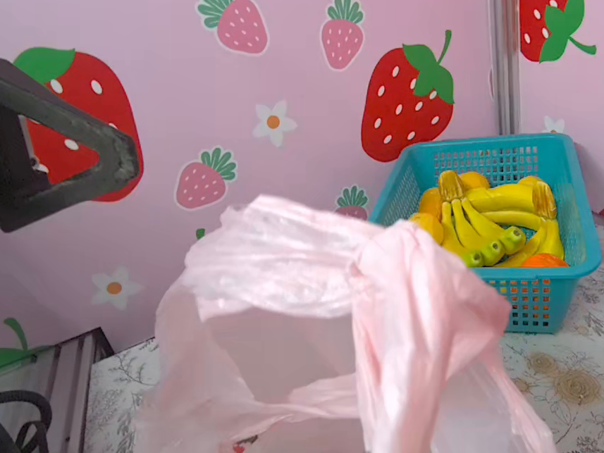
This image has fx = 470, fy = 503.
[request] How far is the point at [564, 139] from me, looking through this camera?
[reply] Maybe 25.5 inches.
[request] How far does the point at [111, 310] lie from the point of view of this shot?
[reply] The point at [111, 310] sits about 29.4 inches away.
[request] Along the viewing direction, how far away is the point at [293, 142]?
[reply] Roughly 28.6 inches from the viewpoint.
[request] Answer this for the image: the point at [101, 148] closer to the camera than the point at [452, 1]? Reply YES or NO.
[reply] YES
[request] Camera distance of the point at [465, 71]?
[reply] The depth is 30.1 inches.
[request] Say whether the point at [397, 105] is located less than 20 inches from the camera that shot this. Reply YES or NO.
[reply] NO
